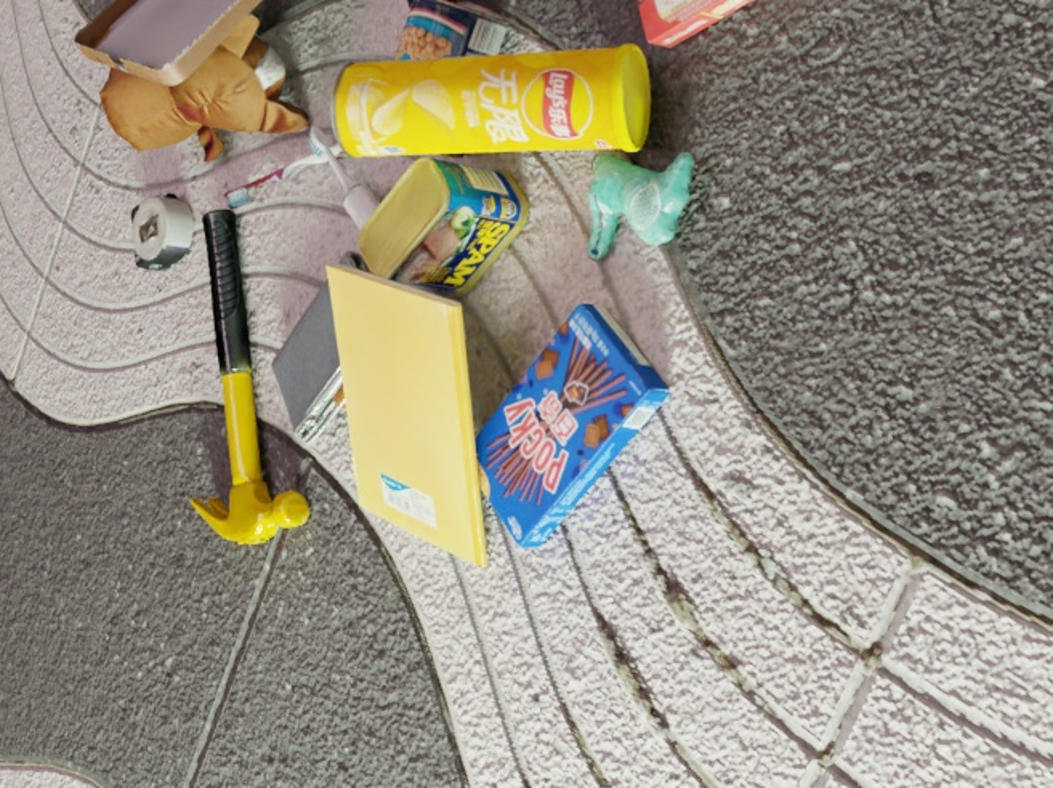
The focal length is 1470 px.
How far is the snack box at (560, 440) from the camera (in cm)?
100.8
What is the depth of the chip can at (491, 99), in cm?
101.5
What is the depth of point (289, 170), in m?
1.278
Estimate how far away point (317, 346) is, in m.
1.173
